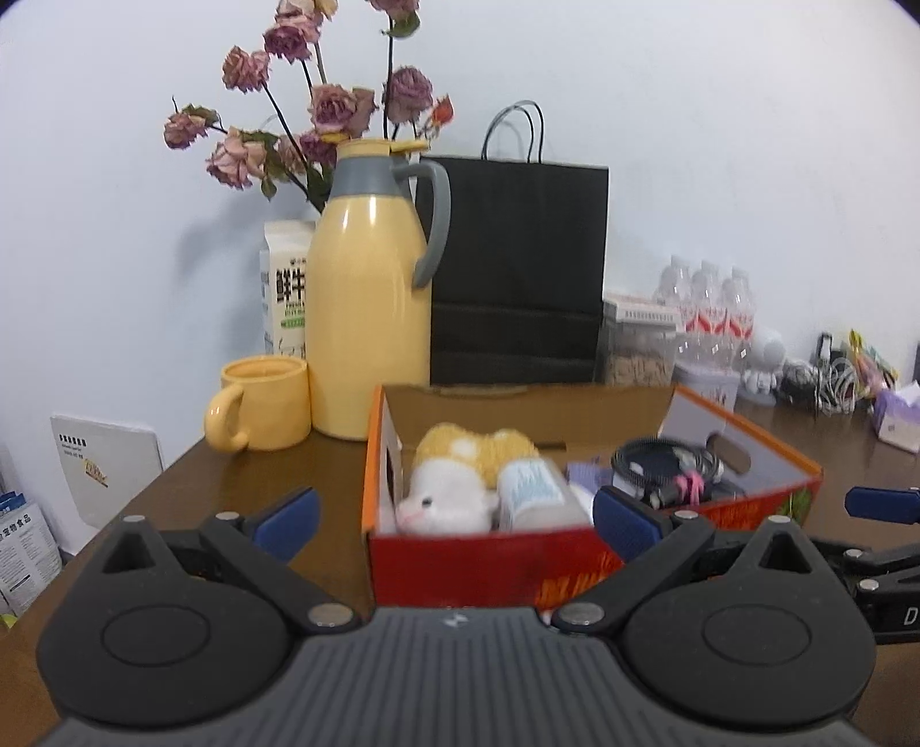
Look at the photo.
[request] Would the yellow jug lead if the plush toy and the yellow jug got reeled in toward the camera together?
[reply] no
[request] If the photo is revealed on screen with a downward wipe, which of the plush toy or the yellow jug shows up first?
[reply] the yellow jug
